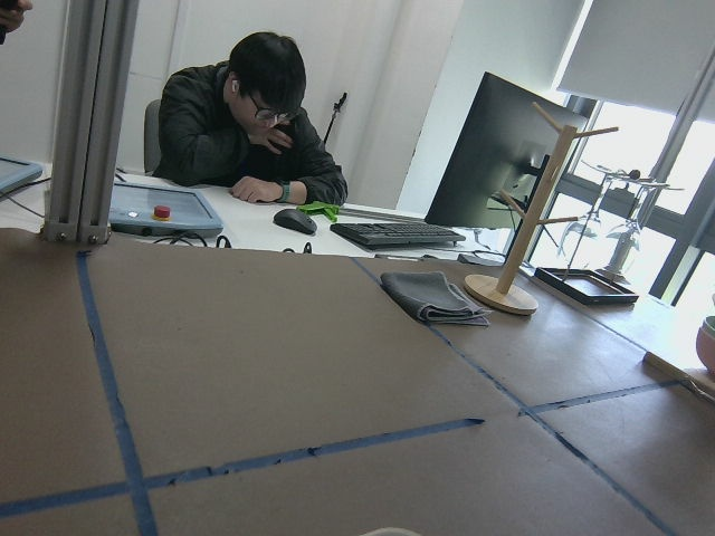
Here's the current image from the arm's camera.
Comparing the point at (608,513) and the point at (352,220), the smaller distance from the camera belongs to the point at (608,513).
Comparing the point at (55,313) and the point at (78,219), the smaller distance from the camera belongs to the point at (55,313).
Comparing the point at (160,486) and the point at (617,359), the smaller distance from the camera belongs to the point at (160,486).
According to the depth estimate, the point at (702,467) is 54.0 cm from the camera.
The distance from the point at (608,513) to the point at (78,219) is 60.7 cm.
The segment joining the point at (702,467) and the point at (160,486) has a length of 53.3 cm.
